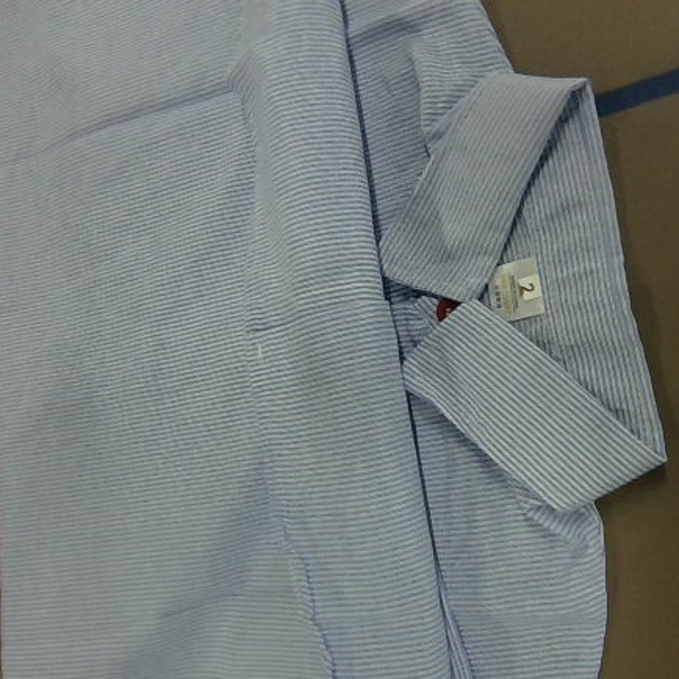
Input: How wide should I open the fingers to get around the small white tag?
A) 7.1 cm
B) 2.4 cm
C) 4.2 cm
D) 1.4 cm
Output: B
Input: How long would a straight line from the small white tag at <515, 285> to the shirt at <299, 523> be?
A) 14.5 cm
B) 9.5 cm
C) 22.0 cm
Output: A
